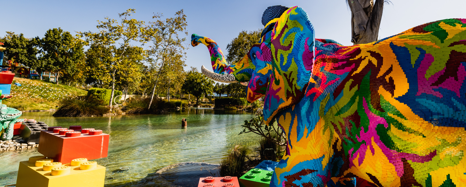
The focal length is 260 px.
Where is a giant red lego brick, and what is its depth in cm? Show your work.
Location: (72, 146)
Opposite edges: (39, 146), (108, 146)
Apparent span = 108 − 39 = 69 px
Actual span ≈ 75.0 cm
Depth = focal length × actual span / apparent span = 260 × 75.0 / 69 = 282.6 cm
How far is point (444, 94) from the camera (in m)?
1.580
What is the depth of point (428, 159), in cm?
161.8
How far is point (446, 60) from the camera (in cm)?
159.2
